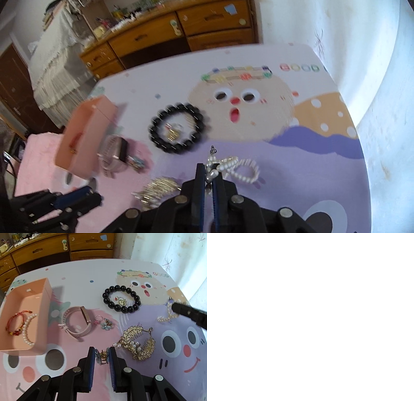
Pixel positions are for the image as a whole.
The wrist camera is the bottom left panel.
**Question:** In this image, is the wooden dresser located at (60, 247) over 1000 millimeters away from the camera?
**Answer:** no

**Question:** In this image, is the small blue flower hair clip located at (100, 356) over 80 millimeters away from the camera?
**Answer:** yes

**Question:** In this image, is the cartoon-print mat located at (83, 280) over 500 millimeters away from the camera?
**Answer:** no

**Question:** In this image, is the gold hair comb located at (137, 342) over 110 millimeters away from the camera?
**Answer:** yes

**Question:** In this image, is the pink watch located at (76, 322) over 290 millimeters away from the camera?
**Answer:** no

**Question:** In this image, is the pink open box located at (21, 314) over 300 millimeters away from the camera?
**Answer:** no

